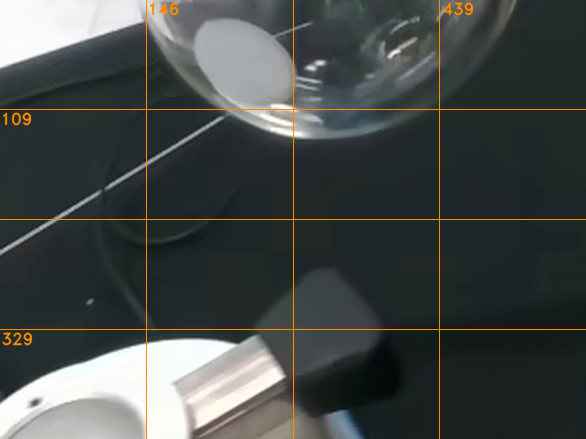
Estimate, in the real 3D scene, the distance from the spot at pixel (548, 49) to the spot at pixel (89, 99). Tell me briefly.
I get 27.9 cm.

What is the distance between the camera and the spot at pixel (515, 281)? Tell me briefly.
Maybe 47.4 cm.

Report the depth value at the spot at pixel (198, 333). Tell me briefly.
Maybe 51.8 cm.

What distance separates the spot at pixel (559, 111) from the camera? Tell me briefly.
I'd say 54.7 cm.

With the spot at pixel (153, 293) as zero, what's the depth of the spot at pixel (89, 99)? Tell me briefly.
The spot at pixel (89, 99) is farther by 16.7 cm.

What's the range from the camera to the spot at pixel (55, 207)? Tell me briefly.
Roughly 63.9 cm.

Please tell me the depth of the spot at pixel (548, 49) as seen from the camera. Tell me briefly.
58.7 cm from the camera.

